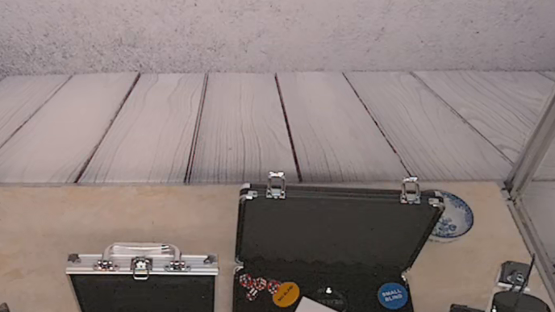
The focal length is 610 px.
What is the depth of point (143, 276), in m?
0.800
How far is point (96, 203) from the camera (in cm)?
122.1
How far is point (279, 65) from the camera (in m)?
1.071
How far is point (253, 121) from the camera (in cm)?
115.8
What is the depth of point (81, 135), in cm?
118.2
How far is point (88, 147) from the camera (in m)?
1.199
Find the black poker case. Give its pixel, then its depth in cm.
(312, 261), 104.5 cm
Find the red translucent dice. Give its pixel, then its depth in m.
(253, 285), 1.045 m
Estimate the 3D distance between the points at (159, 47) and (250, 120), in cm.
22.7
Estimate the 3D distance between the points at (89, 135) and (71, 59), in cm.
16.9
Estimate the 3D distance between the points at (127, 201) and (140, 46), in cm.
31.6
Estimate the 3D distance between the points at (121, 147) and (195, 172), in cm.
16.2
